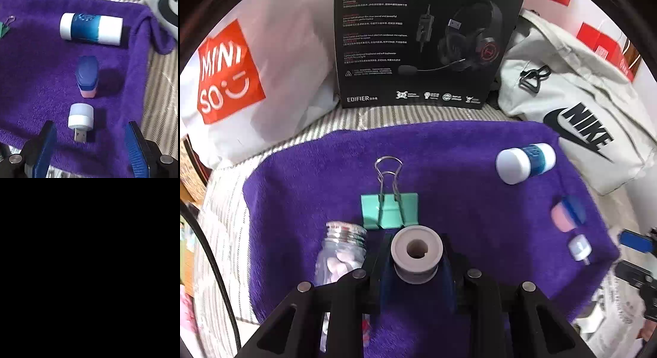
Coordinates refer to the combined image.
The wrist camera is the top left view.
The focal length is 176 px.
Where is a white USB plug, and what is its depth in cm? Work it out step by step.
Pixel: (80, 119)
Edge pixels: (79, 142), (81, 103)
Apparent size = sqrt((81 - 79)**2 + (142 - 103)**2) = 39 px
Actual size ~ 3.6 cm
Distance from the camera = focal length * actual size / apparent size = 176 * 3.6 / 39 = 16.2 cm
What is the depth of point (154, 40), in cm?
20.9
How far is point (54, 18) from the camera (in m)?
0.250
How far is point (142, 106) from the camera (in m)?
0.145
